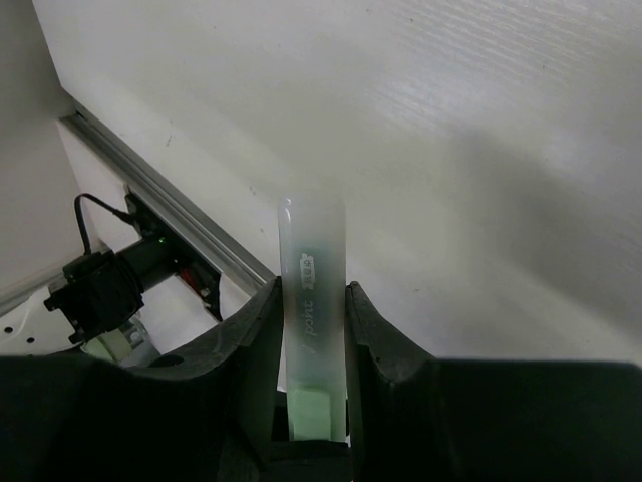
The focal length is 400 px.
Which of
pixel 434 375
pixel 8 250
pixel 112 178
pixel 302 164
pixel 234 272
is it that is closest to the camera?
pixel 434 375

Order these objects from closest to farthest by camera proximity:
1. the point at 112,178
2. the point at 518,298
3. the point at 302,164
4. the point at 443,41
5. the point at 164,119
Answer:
the point at 443,41 < the point at 518,298 < the point at 302,164 < the point at 164,119 < the point at 112,178

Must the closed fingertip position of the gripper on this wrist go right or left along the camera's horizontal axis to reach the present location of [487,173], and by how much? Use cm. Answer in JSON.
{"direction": "right", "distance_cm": 8.2}

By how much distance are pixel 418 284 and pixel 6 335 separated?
411 mm

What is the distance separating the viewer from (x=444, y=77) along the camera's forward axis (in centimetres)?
18.1

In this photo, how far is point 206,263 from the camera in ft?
1.56

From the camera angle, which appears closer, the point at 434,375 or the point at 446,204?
the point at 434,375

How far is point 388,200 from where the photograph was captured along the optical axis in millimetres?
240

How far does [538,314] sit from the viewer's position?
20.9 cm

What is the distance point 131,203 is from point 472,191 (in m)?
0.49

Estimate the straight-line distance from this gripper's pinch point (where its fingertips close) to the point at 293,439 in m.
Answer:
0.06

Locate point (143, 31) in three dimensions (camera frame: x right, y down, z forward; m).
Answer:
(-0.157, -0.175, 0.329)

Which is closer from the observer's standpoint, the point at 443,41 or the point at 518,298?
the point at 443,41

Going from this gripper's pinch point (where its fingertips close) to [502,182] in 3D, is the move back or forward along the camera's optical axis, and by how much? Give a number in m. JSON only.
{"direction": "forward", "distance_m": 0.038}

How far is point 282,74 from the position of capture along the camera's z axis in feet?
0.81

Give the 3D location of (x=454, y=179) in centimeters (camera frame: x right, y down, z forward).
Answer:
(6.5, -3.0, 20.3)

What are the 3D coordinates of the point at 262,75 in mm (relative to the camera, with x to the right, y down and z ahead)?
(-45, -108, 260)

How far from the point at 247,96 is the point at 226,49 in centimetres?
3.4

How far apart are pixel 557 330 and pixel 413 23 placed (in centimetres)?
17.0

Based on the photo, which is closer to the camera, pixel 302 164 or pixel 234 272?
pixel 302 164

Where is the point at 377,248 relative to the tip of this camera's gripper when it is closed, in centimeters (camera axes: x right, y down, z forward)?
(3.8, -1.2, 11.9)

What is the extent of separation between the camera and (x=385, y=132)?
218 mm

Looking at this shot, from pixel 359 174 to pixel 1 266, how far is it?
74.0cm

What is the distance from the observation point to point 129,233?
0.64 m

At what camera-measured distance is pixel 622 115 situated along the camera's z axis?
144 millimetres

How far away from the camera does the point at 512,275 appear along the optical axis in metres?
0.21

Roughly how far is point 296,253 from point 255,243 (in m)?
0.26
